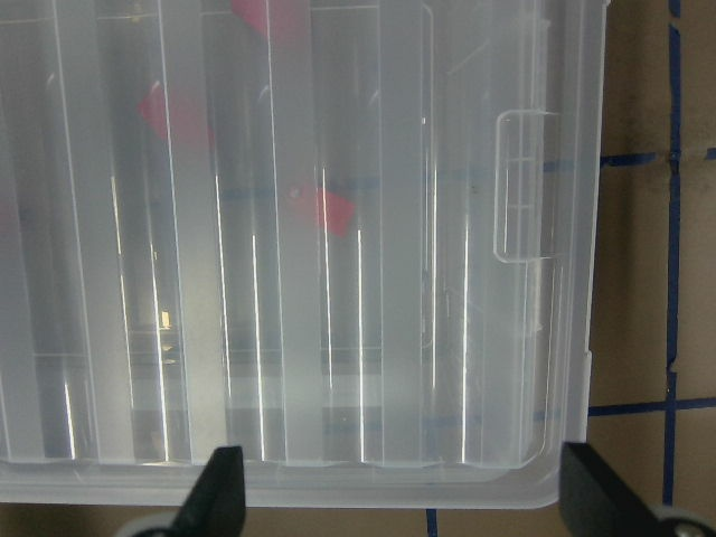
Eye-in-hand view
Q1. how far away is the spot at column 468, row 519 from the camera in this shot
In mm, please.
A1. 528 millimetres

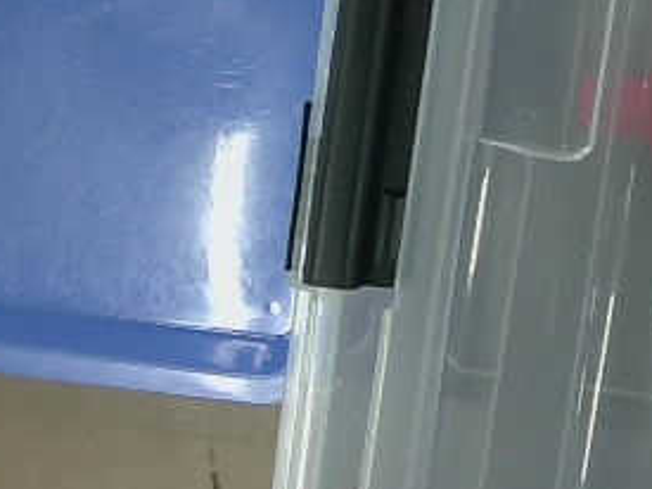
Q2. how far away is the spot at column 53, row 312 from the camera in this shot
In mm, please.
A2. 544 millimetres

